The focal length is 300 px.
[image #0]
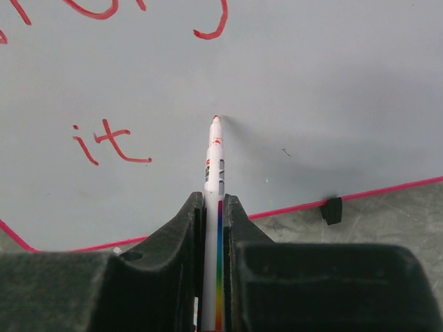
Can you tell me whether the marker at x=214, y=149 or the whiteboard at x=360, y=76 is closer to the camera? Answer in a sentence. In the comparison between the marker at x=214, y=149 and the whiteboard at x=360, y=76, the closer to the camera is the marker.
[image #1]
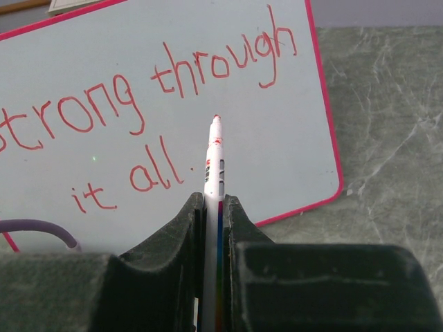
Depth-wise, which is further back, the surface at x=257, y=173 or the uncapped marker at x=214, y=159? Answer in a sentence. Of the surface at x=257, y=173 and the uncapped marker at x=214, y=159, the one farther from the camera is the surface at x=257, y=173.
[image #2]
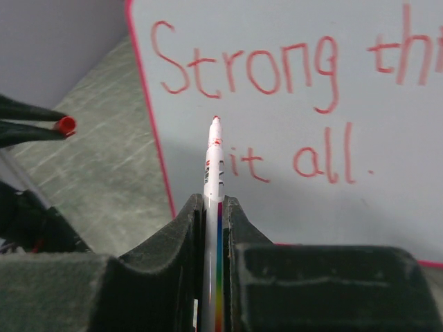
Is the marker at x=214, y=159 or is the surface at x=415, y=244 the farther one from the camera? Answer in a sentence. Of the marker at x=214, y=159 and the surface at x=415, y=244, the more distant from the viewpoint is the surface at x=415, y=244.
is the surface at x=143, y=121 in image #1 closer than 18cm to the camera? no
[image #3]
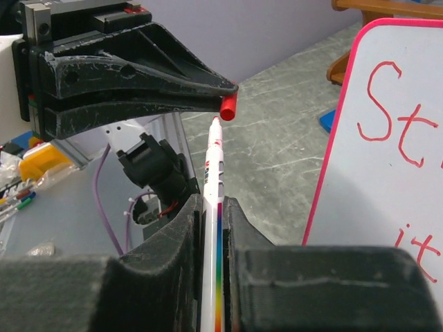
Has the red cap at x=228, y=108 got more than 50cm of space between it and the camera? no
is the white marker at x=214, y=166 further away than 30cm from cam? no
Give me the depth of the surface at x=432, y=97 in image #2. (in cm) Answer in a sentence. The surface at x=432, y=97 in image #2 has a depth from the camera of 24.1cm.
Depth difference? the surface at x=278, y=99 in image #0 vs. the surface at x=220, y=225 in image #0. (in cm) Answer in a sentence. The distance from the camera to the surface at x=278, y=99 in image #0 exceeds that to the surface at x=220, y=225 in image #0 by 6.9cm.
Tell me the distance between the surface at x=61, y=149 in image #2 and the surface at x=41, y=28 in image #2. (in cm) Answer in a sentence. The straight-line distance between the surface at x=61, y=149 in image #2 and the surface at x=41, y=28 in image #2 is 27.4cm.
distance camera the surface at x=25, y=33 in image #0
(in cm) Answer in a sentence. The surface at x=25, y=33 in image #0 appears at a camera distance of 15.4cm.
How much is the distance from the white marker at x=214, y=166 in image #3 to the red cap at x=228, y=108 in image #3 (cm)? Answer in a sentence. In the real scene, the white marker at x=214, y=166 in image #3 and the red cap at x=228, y=108 in image #3 are separated by 6.4cm, point to point.
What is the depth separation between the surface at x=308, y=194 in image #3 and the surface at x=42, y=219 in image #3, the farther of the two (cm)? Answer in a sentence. With the surface at x=308, y=194 in image #3 set to zero depth, the surface at x=42, y=219 in image #3 sits at 25.1cm.
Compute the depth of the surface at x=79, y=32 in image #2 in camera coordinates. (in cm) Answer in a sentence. The surface at x=79, y=32 in image #2 has a depth from the camera of 72.1cm.
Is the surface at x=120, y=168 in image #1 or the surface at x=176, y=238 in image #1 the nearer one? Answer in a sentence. Between the surface at x=176, y=238 in image #1 and the surface at x=120, y=168 in image #1, the nearer to the camera turns out to be the surface at x=176, y=238 in image #1.
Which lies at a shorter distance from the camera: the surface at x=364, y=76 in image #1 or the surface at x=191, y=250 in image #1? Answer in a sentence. Looking at the surface at x=364, y=76 in image #1 and the surface at x=191, y=250 in image #1, what sits nearer the lens is the surface at x=191, y=250 in image #1.
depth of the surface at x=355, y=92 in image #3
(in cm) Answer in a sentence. From the lens, the surface at x=355, y=92 in image #3 is about 29.1cm away.
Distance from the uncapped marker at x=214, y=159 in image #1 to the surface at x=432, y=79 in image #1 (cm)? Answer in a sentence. The distance from the surface at x=432, y=79 in image #1 to the uncapped marker at x=214, y=159 in image #1 is 52.2cm.
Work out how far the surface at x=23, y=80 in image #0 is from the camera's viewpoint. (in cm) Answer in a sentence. In camera coordinates, the surface at x=23, y=80 in image #0 has a depth of 17.0cm.
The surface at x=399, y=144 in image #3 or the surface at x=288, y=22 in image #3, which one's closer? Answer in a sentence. Of the surface at x=288, y=22 in image #3 and the surface at x=399, y=144 in image #3, the lower depth value goes to the surface at x=399, y=144 in image #3.
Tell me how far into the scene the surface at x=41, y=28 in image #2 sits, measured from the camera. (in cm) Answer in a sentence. The distance between the camera and the surface at x=41, y=28 in image #2 comes out to 66.3cm.
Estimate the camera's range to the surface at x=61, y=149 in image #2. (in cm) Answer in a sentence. The surface at x=61, y=149 in image #2 appears at a camera distance of 64.2cm.
